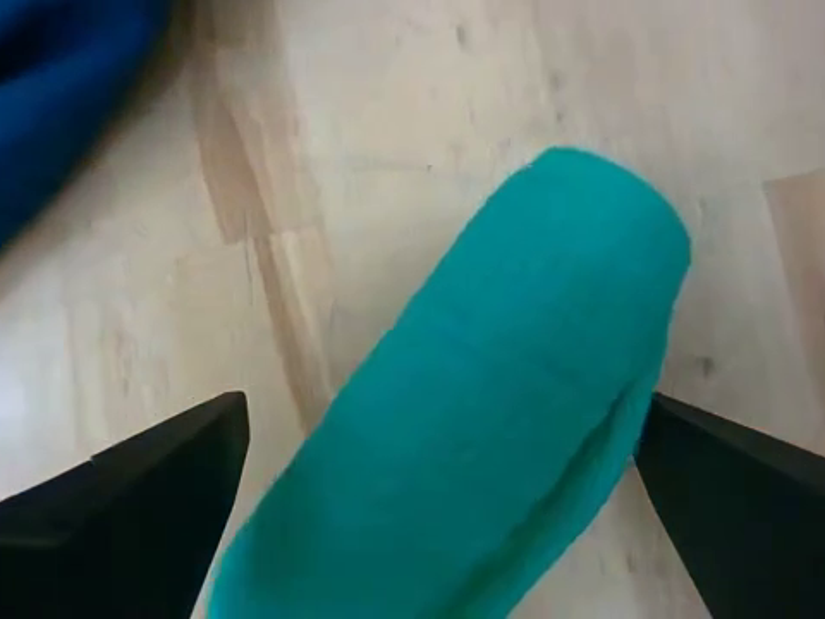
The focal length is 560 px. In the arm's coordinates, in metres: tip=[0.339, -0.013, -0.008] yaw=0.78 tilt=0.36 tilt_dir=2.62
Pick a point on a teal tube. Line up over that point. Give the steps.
Teal tube: at (473, 413)
Going straight down, the gripper lands at: (442, 412)
Offset right in the picture ≈ 0.005 m
Offset up in the picture ≈ 0.002 m
Picture right, in the arm's axes = (cos(yaw), sin(yaw)) = (cos(0.78), sin(0.78)) = (0.711, 0.703)
Picture up, in the arm's axes = (-sin(yaw), cos(yaw)) = (-0.703, 0.711)
Move = offset right * picture right + offset up * picture up = 0.005 * (0.711, 0.703) + 0.002 * (-0.703, 0.711) = (0.002, 0.005) m
Goal = tip + move = (0.339, -0.013) + (0.002, 0.005) = (0.341, -0.008) m
Length of the move = sqrt(0.002^2 + 0.005^2) = 0.005 m
Lined up to begin with (within 0.02 m)? 0.005 < 0.02, so yes
